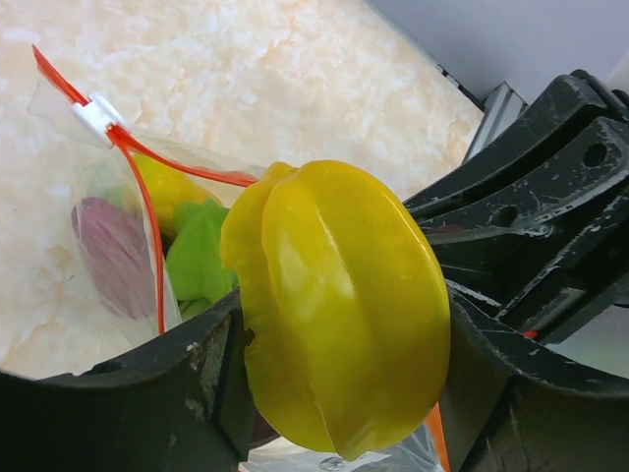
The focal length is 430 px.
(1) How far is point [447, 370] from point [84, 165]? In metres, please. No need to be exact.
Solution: 0.35
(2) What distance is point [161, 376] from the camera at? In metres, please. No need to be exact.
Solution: 0.07
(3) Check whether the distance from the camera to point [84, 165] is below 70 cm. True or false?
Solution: True
